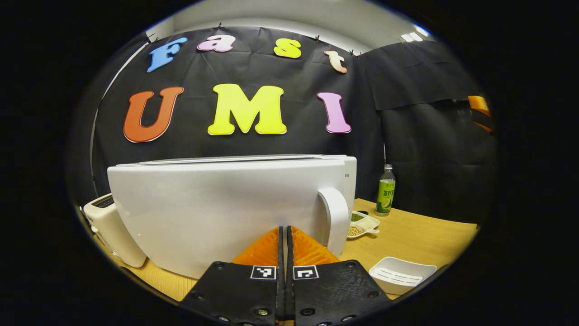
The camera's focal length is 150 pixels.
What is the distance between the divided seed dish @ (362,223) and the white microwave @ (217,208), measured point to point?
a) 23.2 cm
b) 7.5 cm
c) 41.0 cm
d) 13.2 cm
c) 41.0 cm
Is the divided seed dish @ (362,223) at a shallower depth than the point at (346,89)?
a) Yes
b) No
a) Yes
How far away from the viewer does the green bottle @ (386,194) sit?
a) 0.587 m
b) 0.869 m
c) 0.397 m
c) 0.397 m
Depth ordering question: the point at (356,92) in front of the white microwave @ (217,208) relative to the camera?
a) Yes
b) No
b) No
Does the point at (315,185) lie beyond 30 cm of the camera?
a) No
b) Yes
a) No
